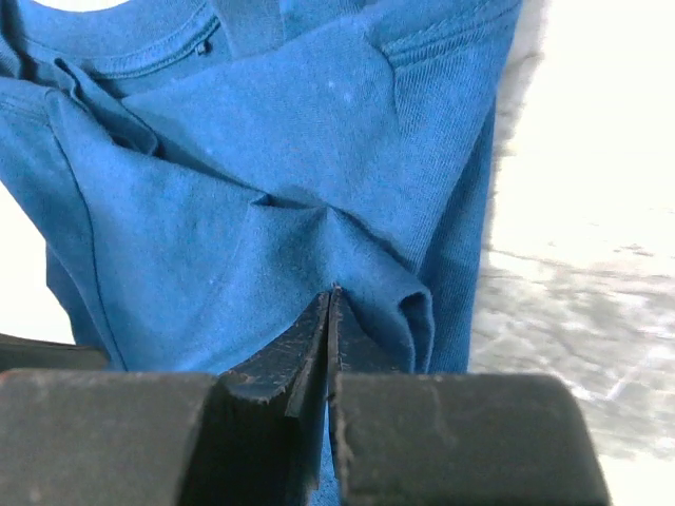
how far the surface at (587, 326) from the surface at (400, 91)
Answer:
85 millimeters.
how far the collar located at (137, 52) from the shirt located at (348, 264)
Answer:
145 millimeters.
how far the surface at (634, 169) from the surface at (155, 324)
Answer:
212 millimeters.
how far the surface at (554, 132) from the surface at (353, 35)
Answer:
64 millimeters.
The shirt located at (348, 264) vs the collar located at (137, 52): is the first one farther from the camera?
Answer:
No.
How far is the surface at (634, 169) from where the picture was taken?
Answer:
97 millimeters.
